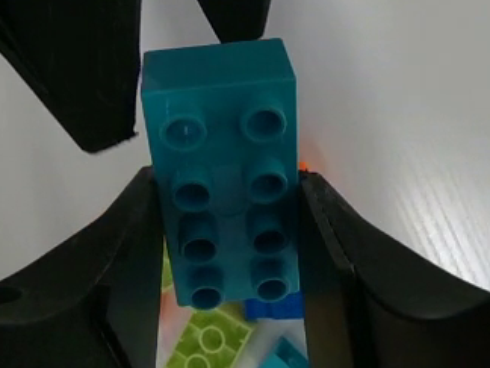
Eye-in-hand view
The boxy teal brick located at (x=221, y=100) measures 3.0 centimetres across.
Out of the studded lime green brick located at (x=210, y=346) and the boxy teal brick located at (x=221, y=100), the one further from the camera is the studded lime green brick.
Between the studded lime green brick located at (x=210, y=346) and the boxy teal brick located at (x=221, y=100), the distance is 21.9 centimetres.
